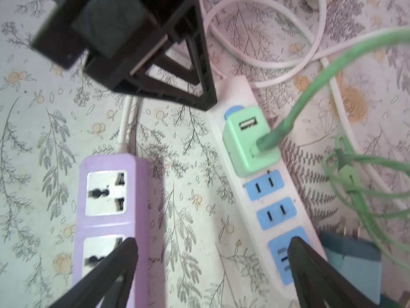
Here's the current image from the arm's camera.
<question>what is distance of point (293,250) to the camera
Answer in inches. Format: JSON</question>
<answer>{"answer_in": 3.6}</answer>
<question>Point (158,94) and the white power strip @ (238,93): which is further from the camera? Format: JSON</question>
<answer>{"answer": "white power strip @ (238,93)"}</answer>
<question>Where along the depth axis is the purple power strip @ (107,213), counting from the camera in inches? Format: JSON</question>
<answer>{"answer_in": 5.9}</answer>
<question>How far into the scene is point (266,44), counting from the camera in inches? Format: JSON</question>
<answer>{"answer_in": 8.2}</answer>
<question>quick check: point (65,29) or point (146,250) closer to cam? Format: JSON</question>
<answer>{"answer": "point (65,29)"}</answer>
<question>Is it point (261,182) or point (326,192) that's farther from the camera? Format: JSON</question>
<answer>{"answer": "point (326,192)"}</answer>
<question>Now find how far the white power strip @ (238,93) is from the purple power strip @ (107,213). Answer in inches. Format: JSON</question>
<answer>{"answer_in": 6.2}</answer>
